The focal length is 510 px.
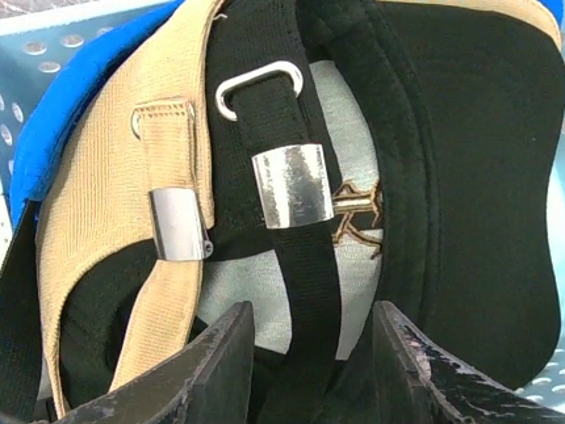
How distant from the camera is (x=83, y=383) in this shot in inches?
6.52

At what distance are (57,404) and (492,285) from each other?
0.194m

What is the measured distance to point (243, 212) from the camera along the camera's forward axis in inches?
5.66

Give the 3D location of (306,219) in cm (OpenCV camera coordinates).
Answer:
(0.7, 0.2, 13.6)

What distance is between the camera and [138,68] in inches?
6.16

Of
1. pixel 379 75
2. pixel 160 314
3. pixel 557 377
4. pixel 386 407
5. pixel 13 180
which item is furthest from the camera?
pixel 557 377

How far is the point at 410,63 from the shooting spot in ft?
0.664

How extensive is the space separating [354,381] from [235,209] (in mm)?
105

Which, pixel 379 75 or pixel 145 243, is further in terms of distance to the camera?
pixel 379 75

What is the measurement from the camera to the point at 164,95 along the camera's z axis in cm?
14.7

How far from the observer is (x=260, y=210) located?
14.2 cm

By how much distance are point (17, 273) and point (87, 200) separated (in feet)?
0.105

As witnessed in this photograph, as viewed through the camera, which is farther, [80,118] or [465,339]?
[465,339]

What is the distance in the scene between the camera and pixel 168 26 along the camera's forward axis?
154mm

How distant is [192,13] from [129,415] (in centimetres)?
11.2

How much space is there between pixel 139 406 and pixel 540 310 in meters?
0.232

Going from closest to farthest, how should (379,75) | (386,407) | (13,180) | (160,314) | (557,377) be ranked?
1. (386,407)
2. (160,314)
3. (13,180)
4. (379,75)
5. (557,377)

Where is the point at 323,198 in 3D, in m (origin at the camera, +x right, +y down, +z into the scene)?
(0.011, -0.003, 0.135)

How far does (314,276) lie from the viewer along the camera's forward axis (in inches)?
5.57

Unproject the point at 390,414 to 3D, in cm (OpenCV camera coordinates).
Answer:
(2.2, 4.1, 10.1)

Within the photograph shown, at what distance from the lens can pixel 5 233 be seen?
0.636ft

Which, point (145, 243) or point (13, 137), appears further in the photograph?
point (13, 137)

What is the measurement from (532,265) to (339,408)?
5.16 inches
